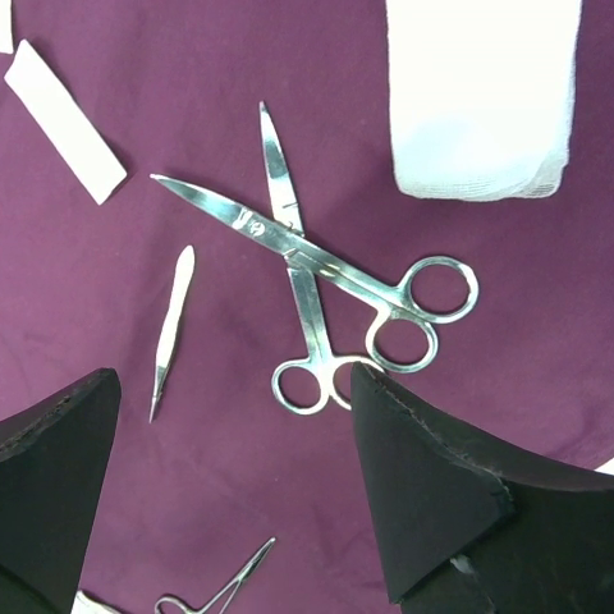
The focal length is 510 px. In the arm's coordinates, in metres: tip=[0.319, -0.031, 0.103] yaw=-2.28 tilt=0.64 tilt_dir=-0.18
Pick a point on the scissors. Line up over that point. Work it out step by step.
Scissors: pixel (243, 574)
Going straight down, the gripper lands at: (302, 299)
Offset right in the picture ≈ -0.033 m
Offset up in the picture ≈ -0.173 m
Picture right, in the arm's axes = (cos(yaw), sin(yaw)) = (cos(-2.28), sin(-2.28)) = (-0.651, -0.759)
Picture up, in the arm's axes = (-sin(yaw), cos(yaw)) = (0.759, -0.651)
Move = offset right × picture right + offset up × picture up = -0.033 × (-0.651, -0.759) + (-0.173) × (0.759, -0.651) = (-0.110, 0.138) m
Target = tip + move = (0.319, -0.031) + (-0.110, 0.138) = (0.209, 0.107) m
Length of the move = √((-0.110)² + 0.138²) = 0.176 m
Already lined up (within 0.02 m)? 0.176 ≥ 0.02, so no
